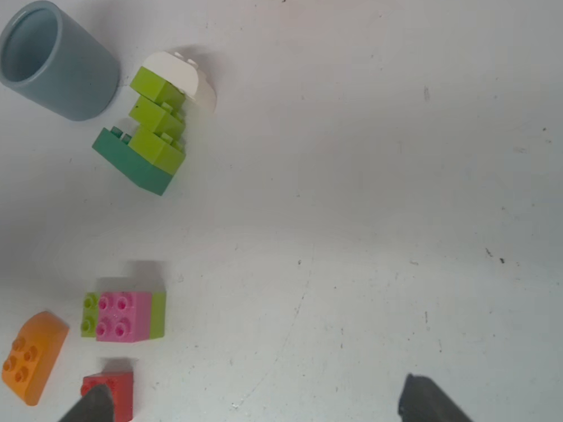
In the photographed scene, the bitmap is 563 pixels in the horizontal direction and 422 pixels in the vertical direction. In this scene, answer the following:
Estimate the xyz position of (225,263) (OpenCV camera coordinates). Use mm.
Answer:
(-42, 35, 275)

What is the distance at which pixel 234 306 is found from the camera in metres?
0.269

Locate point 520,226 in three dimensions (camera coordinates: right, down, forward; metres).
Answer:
(0.135, 0.007, 0.241)

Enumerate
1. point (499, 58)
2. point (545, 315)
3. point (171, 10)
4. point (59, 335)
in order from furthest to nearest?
point (171, 10) > point (59, 335) > point (499, 58) > point (545, 315)

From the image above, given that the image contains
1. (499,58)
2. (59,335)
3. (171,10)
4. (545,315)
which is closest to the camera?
(545,315)

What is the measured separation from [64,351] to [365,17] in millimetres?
340

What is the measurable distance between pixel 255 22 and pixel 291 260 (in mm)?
185

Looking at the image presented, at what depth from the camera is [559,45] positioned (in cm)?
25.3

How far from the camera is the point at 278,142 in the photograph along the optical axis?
0.282m

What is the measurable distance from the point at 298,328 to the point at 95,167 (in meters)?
0.214

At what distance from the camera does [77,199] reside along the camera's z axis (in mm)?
313

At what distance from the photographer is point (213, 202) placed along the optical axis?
11.24 inches

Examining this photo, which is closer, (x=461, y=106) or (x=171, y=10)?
(x=461, y=106)

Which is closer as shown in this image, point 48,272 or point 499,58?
point 499,58

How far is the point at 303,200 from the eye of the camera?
0.271 meters

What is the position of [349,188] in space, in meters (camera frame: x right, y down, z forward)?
(0.044, -0.015, 0.265)

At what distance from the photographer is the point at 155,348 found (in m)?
0.276

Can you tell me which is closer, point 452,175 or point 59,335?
point 452,175

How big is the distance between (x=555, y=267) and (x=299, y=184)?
149 mm

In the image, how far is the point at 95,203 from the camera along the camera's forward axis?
1.013ft

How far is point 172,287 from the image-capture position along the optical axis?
281 mm

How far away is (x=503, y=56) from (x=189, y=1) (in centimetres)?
25.0

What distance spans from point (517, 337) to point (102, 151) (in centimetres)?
29.8
